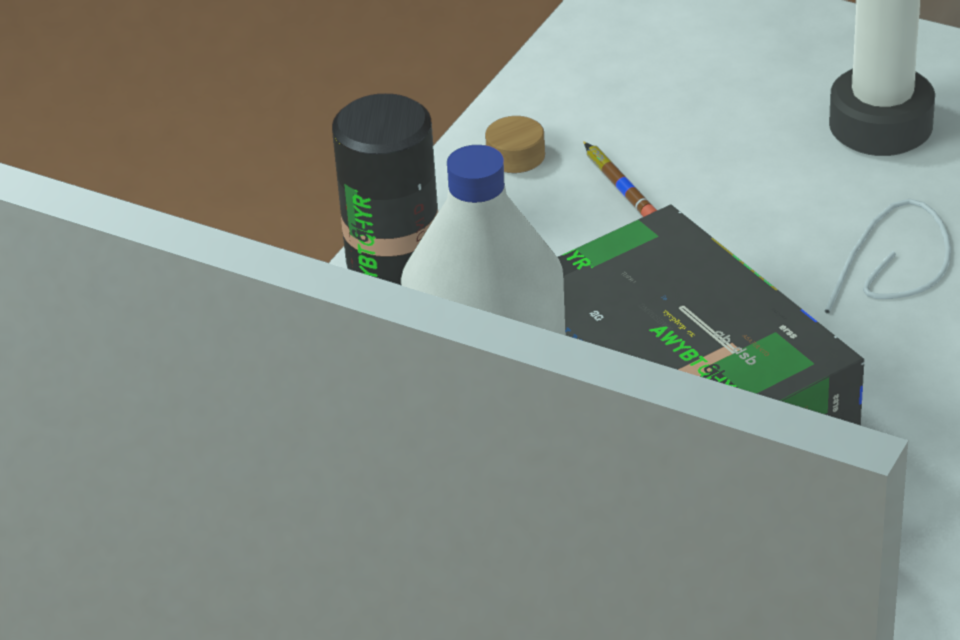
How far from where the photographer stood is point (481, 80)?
3278 mm

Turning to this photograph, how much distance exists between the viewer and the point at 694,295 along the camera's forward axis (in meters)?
1.666

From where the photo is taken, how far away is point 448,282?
4.615 feet

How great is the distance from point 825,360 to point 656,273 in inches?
5.24

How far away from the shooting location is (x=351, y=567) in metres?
1.095

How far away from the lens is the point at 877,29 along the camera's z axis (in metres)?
1.841

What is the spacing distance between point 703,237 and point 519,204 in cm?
20.0

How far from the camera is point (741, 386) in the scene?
1598mm

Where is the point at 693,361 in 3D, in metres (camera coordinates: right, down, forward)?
(0.130, 0.025, 1.618)

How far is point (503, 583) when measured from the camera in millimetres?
1053

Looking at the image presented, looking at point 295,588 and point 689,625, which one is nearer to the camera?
point 689,625

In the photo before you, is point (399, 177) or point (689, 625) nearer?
point (689, 625)

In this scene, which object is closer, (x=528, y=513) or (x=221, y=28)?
(x=528, y=513)

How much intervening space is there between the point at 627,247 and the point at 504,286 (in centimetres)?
31.4

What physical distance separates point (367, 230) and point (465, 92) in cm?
150.6

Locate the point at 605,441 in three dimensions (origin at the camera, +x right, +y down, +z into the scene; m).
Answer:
(0.046, 0.045, 0.974)

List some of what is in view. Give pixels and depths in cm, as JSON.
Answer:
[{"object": "pen", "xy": [619, 179], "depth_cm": 187.1}, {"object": "cylinder", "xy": [517, 142], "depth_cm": 189.1}]

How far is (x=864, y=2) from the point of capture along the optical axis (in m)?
1.836
